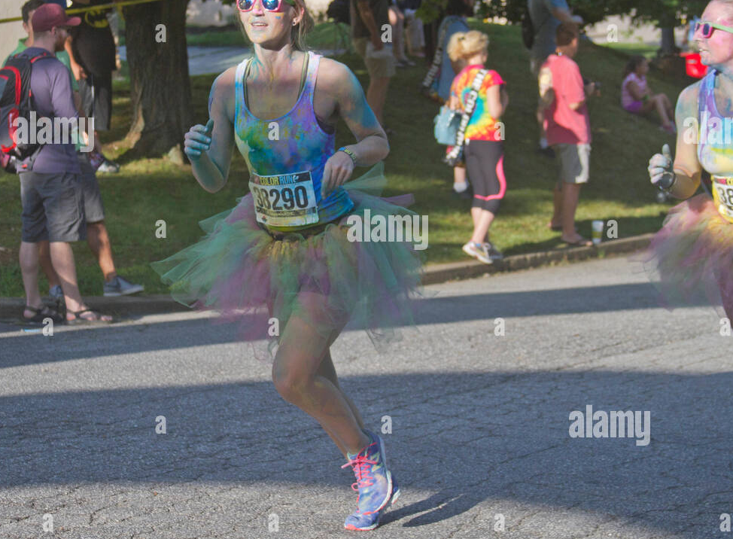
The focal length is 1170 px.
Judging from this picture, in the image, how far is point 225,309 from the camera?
4.82 metres

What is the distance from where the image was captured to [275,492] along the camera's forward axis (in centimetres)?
514

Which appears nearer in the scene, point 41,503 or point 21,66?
point 41,503

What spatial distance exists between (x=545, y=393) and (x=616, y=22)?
31528mm

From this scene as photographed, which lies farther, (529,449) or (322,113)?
(529,449)

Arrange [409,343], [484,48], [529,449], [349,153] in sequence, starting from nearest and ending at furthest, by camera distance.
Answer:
[349,153], [529,449], [409,343], [484,48]

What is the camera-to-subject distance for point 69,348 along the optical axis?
8.35m

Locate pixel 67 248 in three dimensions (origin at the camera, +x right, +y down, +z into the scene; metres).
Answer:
(-2.34, -0.17, 9.23)

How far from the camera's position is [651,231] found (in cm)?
1453

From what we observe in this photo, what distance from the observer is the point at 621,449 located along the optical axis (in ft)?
19.1

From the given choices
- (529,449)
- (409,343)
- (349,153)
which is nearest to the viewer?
(349,153)

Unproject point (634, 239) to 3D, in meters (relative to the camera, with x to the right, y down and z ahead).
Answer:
(3.22, -0.37, 14.02)

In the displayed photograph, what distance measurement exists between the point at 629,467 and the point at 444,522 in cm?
119

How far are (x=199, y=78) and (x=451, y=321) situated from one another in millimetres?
9572

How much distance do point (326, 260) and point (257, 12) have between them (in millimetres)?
991

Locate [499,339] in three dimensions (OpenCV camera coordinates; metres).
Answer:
(0.98, 0.52, 8.60)

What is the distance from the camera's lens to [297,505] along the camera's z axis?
4.97 m

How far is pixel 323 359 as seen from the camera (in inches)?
187

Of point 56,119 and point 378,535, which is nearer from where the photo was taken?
point 378,535

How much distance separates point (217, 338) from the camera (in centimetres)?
877

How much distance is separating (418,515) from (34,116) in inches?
213

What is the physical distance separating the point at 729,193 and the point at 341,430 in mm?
2007

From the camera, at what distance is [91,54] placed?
44.0 ft
